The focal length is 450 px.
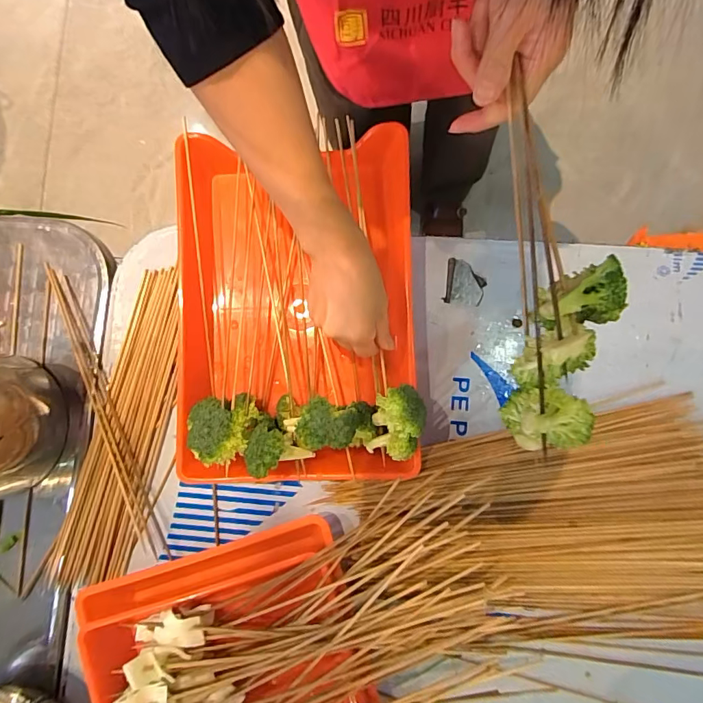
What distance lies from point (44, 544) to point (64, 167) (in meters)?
0.99

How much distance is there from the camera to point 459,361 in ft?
1.57

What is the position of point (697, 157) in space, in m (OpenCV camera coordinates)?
(0.817, -0.458, 1.068)

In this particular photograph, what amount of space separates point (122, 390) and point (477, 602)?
0.41m

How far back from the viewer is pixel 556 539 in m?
0.43

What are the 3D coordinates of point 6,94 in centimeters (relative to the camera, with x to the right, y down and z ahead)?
(-88.1, -65.7, 115.7)

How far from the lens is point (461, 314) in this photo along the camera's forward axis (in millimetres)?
484

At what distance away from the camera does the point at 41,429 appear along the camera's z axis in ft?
1.63

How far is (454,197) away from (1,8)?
4.289 ft

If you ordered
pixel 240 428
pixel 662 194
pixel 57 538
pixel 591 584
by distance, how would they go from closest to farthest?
pixel 240 428 < pixel 591 584 < pixel 57 538 < pixel 662 194

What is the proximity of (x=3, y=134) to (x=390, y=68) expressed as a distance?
43.46 inches

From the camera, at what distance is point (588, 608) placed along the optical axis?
43.9 cm

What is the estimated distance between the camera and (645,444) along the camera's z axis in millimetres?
437

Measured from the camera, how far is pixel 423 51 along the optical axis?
0.56 m

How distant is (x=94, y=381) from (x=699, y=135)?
1.36 metres

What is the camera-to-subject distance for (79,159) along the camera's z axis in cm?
112.2

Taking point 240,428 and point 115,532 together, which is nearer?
point 240,428

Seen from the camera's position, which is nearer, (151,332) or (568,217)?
(151,332)

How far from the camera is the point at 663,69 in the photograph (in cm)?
104.2

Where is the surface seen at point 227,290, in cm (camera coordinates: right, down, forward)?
(-13.5, -6.6, 49.1)

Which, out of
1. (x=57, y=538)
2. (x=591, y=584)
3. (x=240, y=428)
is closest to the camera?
(x=240, y=428)

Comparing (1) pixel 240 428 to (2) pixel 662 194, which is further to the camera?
(2) pixel 662 194

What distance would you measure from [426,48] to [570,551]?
58.9cm
